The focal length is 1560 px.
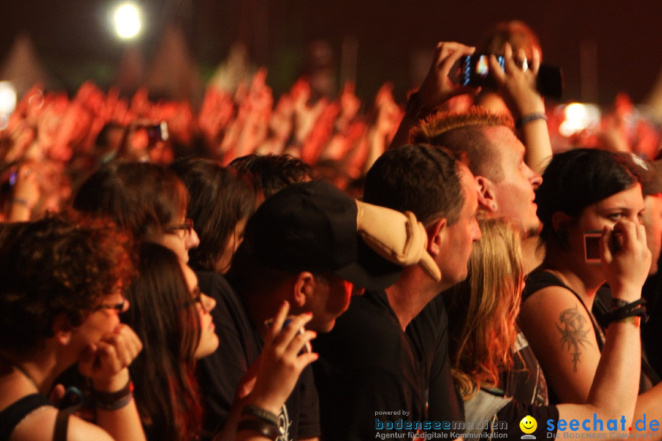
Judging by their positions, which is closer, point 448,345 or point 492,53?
point 448,345

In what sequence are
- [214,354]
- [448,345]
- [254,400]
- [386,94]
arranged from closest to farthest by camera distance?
1. [254,400]
2. [214,354]
3. [448,345]
4. [386,94]

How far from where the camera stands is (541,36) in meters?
32.7

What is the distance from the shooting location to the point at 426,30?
3166 centimetres

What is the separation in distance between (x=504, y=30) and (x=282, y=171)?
4.40 ft

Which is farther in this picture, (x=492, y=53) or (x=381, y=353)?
(x=492, y=53)

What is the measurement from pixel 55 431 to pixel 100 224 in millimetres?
669

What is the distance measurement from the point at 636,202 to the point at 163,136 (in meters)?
4.20

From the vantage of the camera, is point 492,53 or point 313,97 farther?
point 313,97

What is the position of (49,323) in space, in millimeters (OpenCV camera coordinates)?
(-608, 222, 3379)

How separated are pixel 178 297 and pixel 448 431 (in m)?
0.99

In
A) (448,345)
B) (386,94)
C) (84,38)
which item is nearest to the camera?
(448,345)

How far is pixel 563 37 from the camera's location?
33125mm

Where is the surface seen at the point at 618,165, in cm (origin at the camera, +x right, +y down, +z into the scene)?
(112, -22, 609)

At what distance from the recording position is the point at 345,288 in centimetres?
404

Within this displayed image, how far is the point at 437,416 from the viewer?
177 inches

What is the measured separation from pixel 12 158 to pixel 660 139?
1438 cm

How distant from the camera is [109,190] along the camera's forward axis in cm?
497

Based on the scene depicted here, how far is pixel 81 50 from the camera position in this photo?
80.8 feet

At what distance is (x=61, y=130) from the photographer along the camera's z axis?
15328 millimetres

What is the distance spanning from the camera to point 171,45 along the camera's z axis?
24.3m

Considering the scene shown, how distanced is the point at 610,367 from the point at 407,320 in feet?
2.90

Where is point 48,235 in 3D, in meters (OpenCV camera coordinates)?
(-0.63, 0.03, 3.47)
